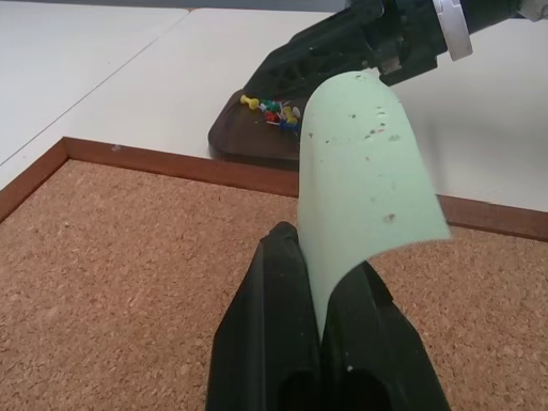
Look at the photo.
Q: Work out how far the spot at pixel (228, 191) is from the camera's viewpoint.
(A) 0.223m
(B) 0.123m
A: A
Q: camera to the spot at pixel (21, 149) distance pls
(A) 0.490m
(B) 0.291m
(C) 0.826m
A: B
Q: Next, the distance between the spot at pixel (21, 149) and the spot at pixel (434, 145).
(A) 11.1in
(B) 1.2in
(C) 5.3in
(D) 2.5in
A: A
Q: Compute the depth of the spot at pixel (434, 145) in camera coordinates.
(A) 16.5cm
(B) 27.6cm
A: B
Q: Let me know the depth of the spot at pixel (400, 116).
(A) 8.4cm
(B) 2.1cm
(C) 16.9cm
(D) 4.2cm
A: A
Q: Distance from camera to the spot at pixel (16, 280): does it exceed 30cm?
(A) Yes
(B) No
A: B
